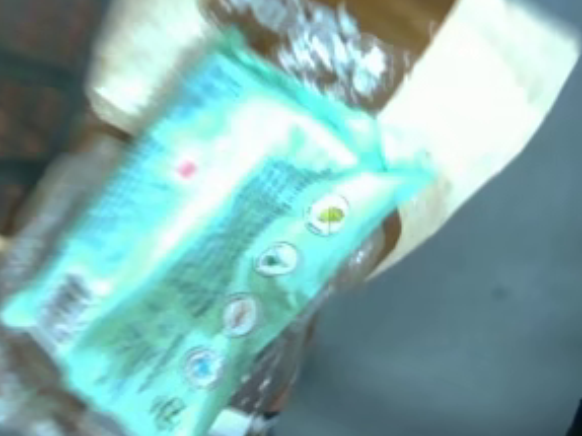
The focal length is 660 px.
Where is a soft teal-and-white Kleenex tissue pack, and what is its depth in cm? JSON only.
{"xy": [256, 183], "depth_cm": 18.6}
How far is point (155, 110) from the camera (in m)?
0.202
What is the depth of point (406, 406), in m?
0.238
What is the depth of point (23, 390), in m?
0.230
